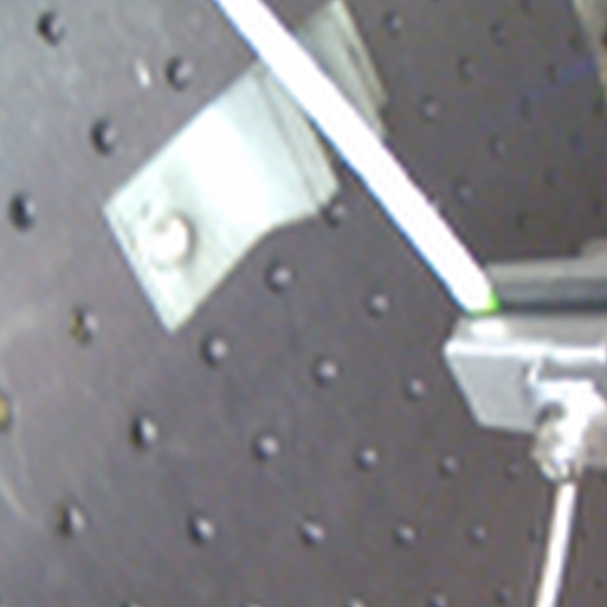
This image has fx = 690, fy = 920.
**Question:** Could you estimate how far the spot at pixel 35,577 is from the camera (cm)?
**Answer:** Looks like 14.9 centimeters.

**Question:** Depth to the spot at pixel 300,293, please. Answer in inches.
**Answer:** 7.6 inches.

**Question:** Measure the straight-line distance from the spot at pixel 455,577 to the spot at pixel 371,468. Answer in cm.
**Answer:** Straight line: 4.9 centimeters.

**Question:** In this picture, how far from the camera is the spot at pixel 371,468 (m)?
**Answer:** Its depth is about 0.204 meters.

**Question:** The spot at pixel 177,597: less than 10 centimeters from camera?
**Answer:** No.

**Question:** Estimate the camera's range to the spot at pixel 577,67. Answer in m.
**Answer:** Around 0.277 meters.

